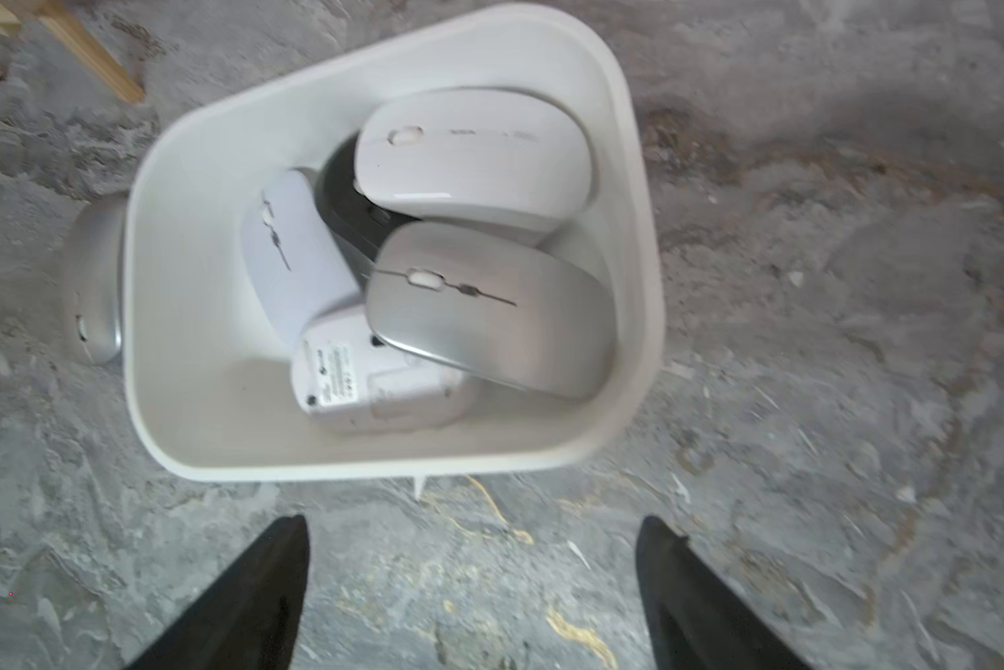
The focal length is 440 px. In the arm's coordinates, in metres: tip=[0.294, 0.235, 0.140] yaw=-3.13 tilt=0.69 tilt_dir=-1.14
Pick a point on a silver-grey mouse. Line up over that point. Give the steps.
Silver-grey mouse: pixel (472, 301)
Going straight down, the gripper lands at: (531, 472)
Offset right in the image ≈ -0.027 m
Offset up in the image ≈ 0.058 m
Image right, in the arm's axes = (cos(yaw), sin(yaw)) = (cos(-3.13), sin(-3.13)) = (-1.000, -0.012)
Image up, in the arm's axes = (-sin(yaw), cos(yaw)) = (0.012, -1.000)
Move = offset right × image right + offset up × image up = -0.027 × (-1.000, -0.012) + 0.058 × (0.012, -1.000) = (0.028, -0.058) m
Target = tip + move = (0.294, 0.235) + (0.028, -0.058) = (0.322, 0.177) m
Length of the move = √(0.028² + (-0.058)²) = 0.064 m
Lined up before the move (within 0.02 m)? 0.064 ≥ 0.02, so no
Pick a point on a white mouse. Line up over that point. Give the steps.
White mouse: pixel (477, 157)
Going straight down, the gripper lands at: (531, 472)
Offset right in the image ≈ -0.026 m
Offset up in the image ≈ 0.117 m
Image right, in the arm's axes = (cos(yaw), sin(yaw)) = (cos(-3.13), sin(-3.13)) = (-1.000, -0.012)
Image up, in the arm's axes = (-sin(yaw), cos(yaw)) = (0.012, -1.000)
Move = offset right × image right + offset up × image up = -0.026 × (-1.000, -0.012) + 0.117 × (0.012, -1.000) = (0.027, -0.117) m
Target = tip + move = (0.294, 0.235) + (0.027, -0.117) = (0.321, 0.118) m
Length of the move = √(0.027² + (-0.117)²) = 0.120 m
Lined up before the move (within 0.02 m)? 0.120 ≥ 0.02, so no
